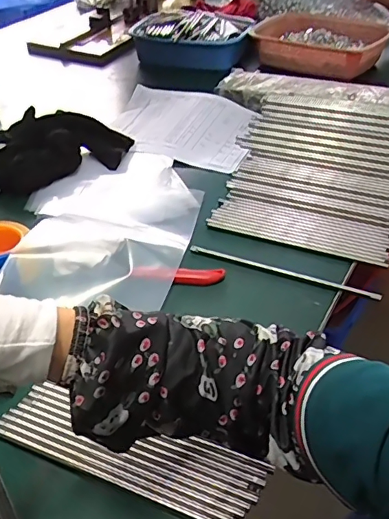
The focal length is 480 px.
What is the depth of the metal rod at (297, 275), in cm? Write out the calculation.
Opposite edges: (190, 248), (381, 297)
Real size ≈ 25.2 cm
Size in pixels = sqrt((381 - 190)^2 + (297 - 248)^2) = 197 px
Depth = focal length * real size / size in pixels = 480 * 25.2 / 197 = 61.4 cm
